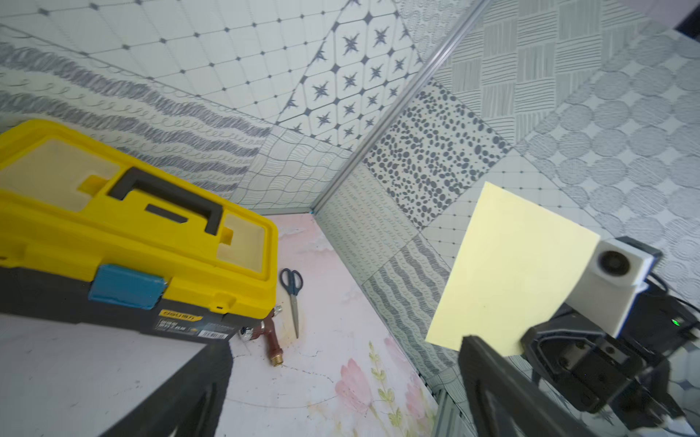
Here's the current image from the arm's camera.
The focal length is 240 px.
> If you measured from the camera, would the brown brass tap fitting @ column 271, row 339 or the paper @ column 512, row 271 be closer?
The paper
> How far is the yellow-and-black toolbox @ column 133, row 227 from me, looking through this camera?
0.291 metres
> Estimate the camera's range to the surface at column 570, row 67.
0.607 metres
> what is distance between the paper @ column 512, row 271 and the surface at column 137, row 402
0.473 metres
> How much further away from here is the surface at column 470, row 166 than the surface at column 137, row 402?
0.401 metres
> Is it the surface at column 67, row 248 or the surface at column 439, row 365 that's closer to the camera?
The surface at column 67, row 248
